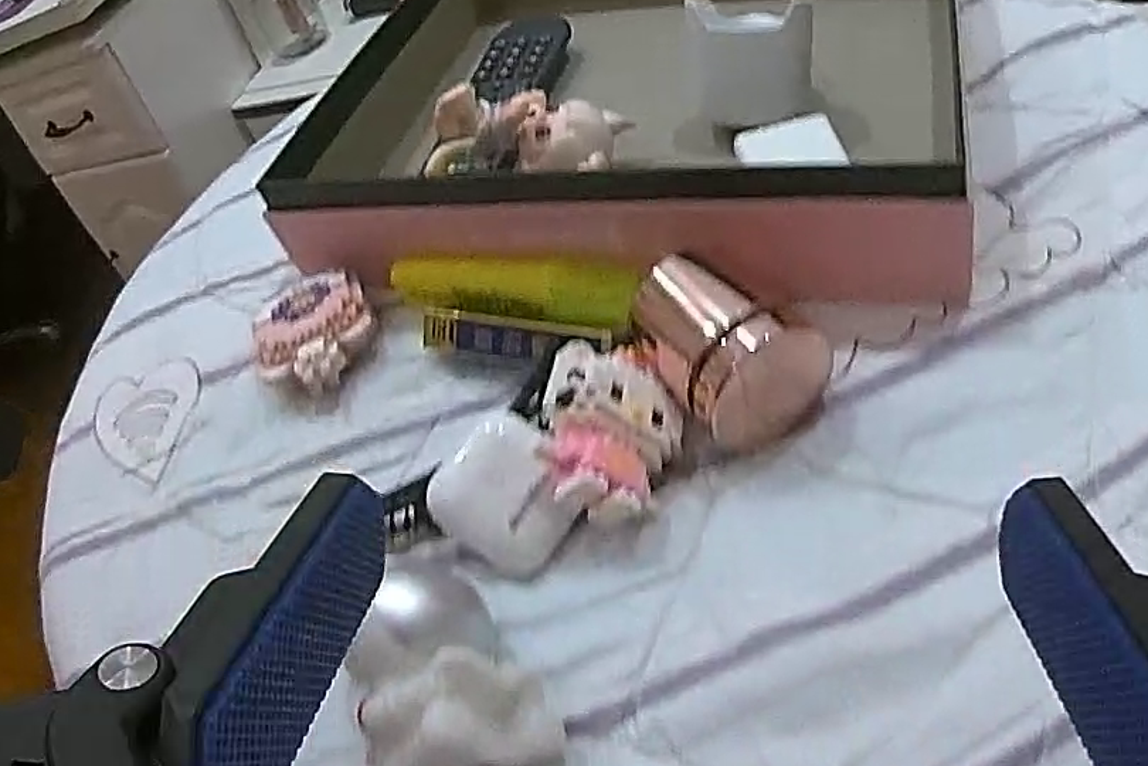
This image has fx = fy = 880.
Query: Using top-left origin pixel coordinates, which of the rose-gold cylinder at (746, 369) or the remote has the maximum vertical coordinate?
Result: the rose-gold cylinder
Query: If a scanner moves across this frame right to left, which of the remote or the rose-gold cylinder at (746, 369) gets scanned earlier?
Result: the rose-gold cylinder
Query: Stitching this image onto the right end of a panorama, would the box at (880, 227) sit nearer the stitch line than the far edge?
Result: no
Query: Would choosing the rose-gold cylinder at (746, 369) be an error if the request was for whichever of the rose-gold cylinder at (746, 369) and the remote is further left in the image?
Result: yes
